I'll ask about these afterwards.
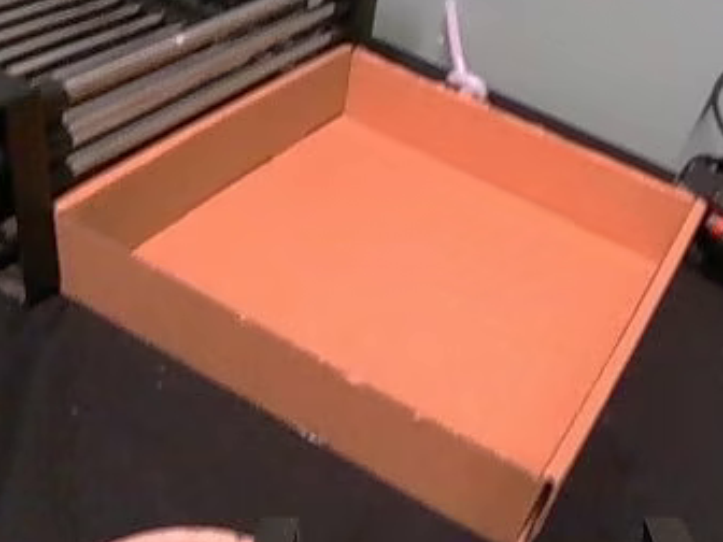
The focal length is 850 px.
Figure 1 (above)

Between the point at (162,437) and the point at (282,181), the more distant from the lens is the point at (282,181).
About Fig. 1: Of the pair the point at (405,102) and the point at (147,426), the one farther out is the point at (405,102).
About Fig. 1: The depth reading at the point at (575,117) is 50.9 centimeters.
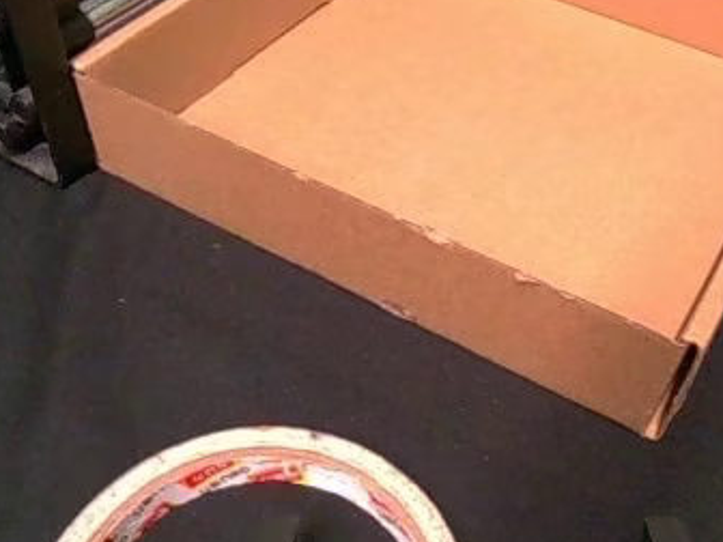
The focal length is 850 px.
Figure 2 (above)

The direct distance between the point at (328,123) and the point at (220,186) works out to 6.3 centimeters.
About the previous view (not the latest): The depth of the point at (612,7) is 46.6 centimeters.
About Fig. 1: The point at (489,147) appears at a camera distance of 42.5 centimeters.
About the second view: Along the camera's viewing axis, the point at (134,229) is 27.0 centimeters out.
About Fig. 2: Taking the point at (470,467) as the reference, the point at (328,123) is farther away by 9.3 centimeters.
